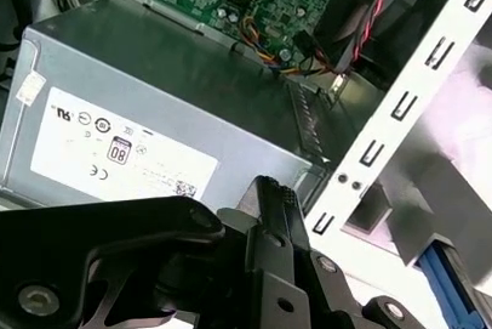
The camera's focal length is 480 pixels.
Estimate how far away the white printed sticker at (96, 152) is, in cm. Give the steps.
True size ≈ 7.6 cm
Endpoints: (40, 128), (199, 197)
Apparent size = √((199 − 40)² + (197 − 128)²) = 173 px
Distance from the camera = focal length × true size / apparent size = 480 × 7.6 / 173 = 21.1 cm
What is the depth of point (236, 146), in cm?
21.1
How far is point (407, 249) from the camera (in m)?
0.383
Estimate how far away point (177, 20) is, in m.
0.319
